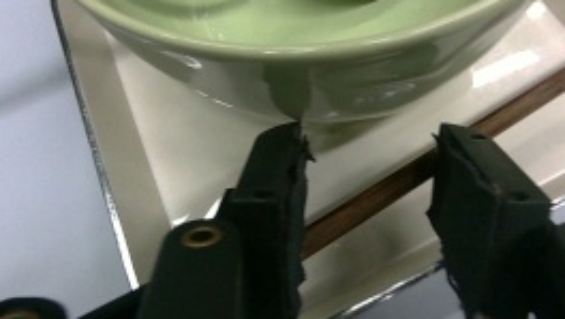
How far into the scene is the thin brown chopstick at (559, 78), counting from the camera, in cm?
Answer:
11 centimetres, roughly.
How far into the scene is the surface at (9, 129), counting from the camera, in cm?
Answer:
16 centimetres, roughly.
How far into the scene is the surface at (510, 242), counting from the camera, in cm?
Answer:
7 centimetres, roughly.
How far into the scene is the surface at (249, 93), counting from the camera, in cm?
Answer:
9 centimetres, roughly.
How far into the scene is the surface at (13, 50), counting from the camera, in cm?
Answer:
17 centimetres, roughly.
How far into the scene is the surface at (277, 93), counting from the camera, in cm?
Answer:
9 centimetres, roughly.
